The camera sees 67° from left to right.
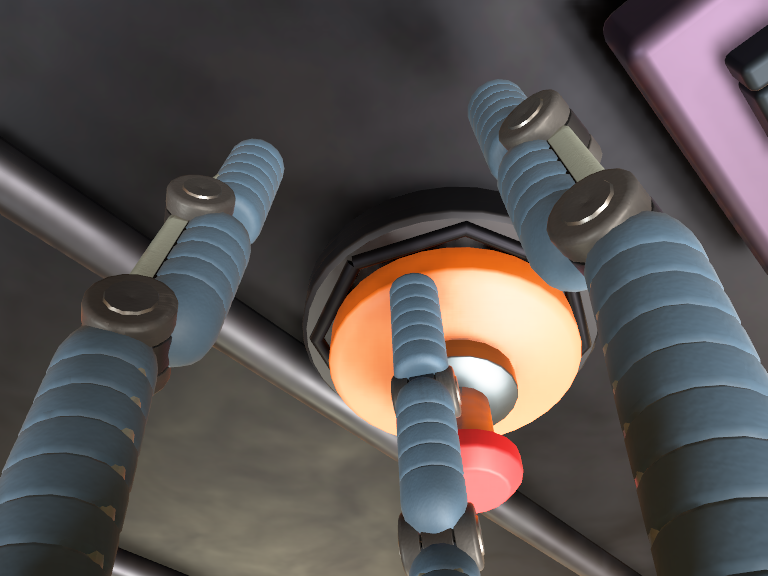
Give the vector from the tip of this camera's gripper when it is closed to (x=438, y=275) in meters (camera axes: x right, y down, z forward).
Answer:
(0.016, 0.016, 0.028)

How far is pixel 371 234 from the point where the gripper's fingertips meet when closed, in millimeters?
39

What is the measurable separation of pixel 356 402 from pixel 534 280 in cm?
8.5

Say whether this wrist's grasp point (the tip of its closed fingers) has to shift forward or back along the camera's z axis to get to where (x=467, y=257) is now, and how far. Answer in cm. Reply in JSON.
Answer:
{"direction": "forward", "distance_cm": 3.2}

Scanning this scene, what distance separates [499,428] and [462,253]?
8.4cm

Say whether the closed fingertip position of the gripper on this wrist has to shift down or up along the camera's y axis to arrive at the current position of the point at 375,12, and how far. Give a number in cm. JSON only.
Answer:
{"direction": "up", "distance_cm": 6.2}

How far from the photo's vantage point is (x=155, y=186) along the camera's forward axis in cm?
21.2

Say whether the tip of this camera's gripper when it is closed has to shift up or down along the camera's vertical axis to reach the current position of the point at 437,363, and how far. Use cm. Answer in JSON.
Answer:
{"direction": "down", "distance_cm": 4.1}

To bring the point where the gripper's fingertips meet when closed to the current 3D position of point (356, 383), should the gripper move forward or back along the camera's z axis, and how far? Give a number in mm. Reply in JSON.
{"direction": "forward", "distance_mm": 58}

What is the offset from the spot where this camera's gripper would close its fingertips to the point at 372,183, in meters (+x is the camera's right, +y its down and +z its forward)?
(-0.006, -0.018, 0.045)

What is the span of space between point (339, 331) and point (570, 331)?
83 millimetres

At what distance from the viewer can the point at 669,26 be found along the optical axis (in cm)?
13.7

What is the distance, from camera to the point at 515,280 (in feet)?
0.64

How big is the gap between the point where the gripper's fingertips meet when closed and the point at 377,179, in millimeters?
48

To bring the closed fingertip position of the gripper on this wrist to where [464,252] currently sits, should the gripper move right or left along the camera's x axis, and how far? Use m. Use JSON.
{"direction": "right", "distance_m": 0.026}

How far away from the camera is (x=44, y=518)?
66mm

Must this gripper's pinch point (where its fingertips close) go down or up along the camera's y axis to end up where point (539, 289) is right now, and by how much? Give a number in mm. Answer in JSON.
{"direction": "down", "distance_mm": 20}

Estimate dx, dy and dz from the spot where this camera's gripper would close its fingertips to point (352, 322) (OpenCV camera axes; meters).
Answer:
(-0.013, 0.032, 0.041)

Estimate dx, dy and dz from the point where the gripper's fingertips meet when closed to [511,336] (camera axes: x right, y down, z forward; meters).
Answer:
(0.043, 0.037, 0.040)

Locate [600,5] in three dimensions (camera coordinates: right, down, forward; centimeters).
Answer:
(6.4, -8.3, 17.2)
